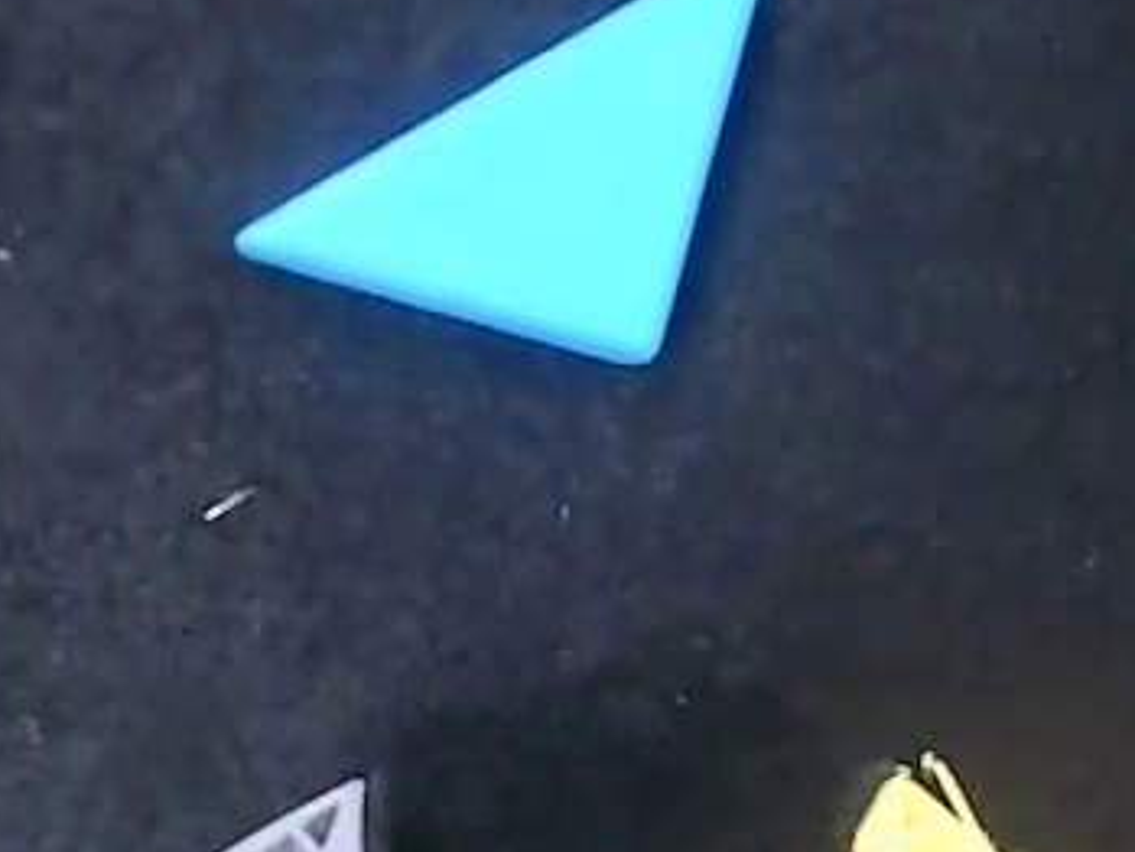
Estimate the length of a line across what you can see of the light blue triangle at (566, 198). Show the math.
Physical span ≈ 2.5 cm
Opposite edges: (497, 80), (656, 352)
Apparent span = √((656 − 497)² + (352 − 80)²) = 315 px
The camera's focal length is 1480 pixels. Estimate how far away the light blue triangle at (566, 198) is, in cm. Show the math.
Depth = focal length × physical span / apparent span = 1480 × 2.5 / 315 = 11.7 cm
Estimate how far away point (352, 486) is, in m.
0.12
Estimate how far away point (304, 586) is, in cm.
12.3
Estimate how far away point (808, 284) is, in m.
0.12
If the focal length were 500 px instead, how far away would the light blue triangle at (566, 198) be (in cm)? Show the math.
Depth = focal length × physical span / apparent span = 500 × 2.5 / 315 = 4.0 cm
